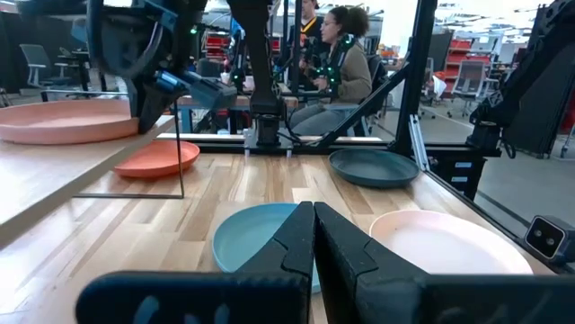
Q: Is the surface at 152,116 farther from the camera than the table near 296,184, or is it the other way around?
Options: the surface at 152,116 | the table near 296,184
A: the table near 296,184
Q: what depth is the surface at 109,175 at
Options: 5.8 in | 23.5 in | 11.7 in | 47.1 in
A: 23.5 in
Q: How far back from the lens is the surface at 72,170?
Options: 4.8 in | 9.9 in | 2.3 in
A: 9.9 in
